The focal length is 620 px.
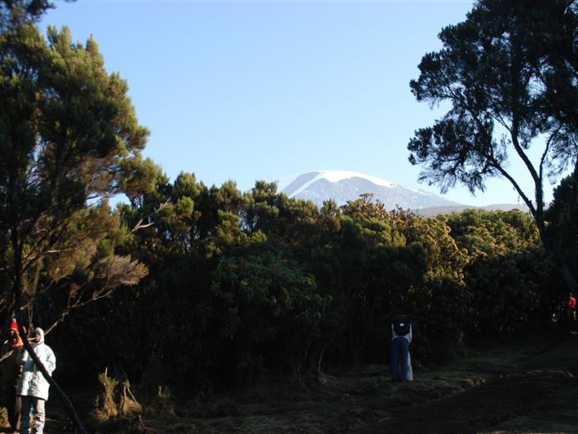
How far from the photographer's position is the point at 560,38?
10058 millimetres

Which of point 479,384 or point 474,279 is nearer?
point 479,384

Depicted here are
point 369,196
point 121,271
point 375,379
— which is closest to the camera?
point 121,271

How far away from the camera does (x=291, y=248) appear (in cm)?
1552

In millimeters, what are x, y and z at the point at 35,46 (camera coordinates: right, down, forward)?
(-3707, -2497, 9029)

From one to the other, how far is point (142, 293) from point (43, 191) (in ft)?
17.1

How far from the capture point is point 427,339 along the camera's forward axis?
17.5 metres

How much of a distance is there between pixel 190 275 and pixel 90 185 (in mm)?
4464

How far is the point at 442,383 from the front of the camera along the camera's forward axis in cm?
1411

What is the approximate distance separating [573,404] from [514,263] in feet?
33.6

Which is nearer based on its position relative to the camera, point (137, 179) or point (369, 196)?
point (137, 179)

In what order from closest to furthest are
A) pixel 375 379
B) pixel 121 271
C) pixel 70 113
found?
pixel 70 113, pixel 121 271, pixel 375 379

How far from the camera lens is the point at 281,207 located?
18.1 meters

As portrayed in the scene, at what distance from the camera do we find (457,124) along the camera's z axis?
37.5ft

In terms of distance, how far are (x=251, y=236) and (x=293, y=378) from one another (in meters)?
3.44

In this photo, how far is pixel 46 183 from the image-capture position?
26.9 ft

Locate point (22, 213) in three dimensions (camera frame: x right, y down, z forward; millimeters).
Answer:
(-3449, -47, 7990)

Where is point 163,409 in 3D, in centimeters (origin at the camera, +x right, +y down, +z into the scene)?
(-220, 336, 1081)

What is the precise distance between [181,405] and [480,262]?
1263 centimetres

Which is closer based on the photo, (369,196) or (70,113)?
(70,113)

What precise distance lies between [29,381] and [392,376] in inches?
333

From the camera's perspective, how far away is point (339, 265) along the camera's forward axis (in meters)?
14.8

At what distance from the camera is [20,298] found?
793 centimetres
